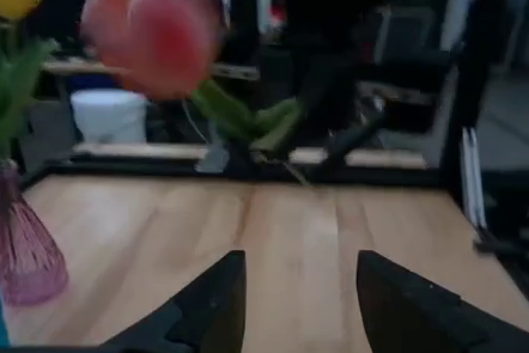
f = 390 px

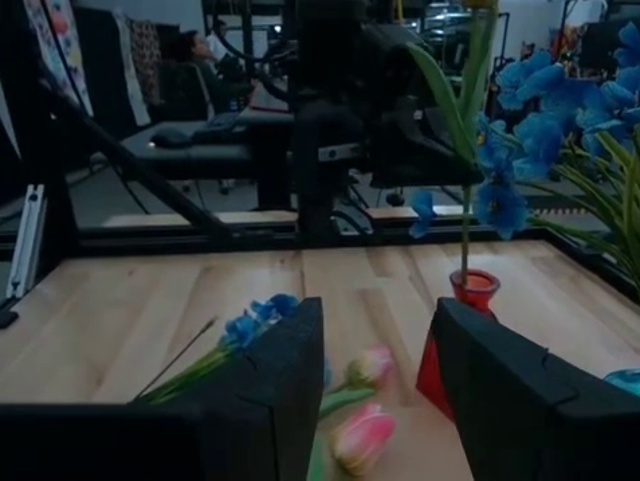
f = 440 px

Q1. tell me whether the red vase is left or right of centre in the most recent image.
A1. Right.

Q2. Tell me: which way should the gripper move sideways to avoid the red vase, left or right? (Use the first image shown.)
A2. Right.

